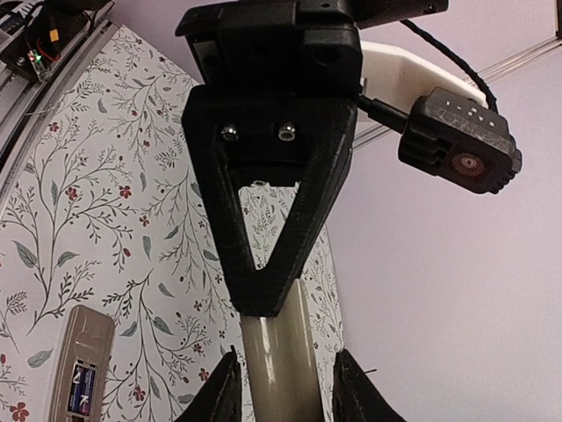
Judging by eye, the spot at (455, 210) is sixty-four centimetres from the camera.
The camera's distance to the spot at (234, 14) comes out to nine centimetres.
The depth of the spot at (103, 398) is twenty-two centimetres.
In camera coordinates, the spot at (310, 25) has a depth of nine centimetres.
